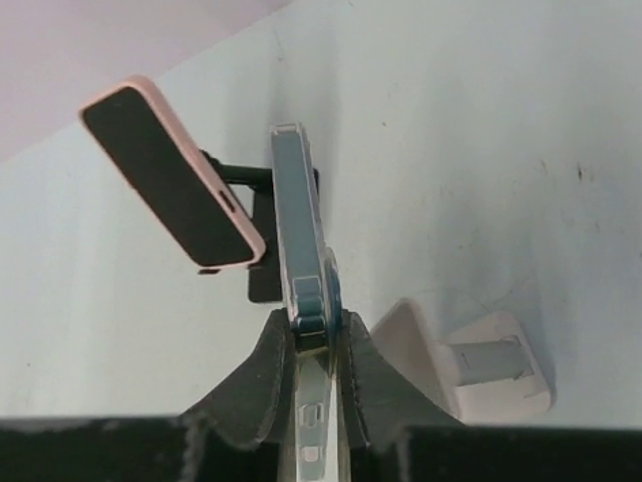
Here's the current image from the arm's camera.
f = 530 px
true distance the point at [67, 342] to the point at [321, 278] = 62.5 centimetres.
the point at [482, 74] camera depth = 38.2 centimetres.
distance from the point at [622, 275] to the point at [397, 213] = 15.8 centimetres.
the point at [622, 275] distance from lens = 29.9 centimetres.
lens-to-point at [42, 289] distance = 71.9 centimetres.
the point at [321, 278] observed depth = 12.7 centimetres.
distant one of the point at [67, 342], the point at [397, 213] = The point at [67, 342].
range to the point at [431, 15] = 42.0 centimetres.
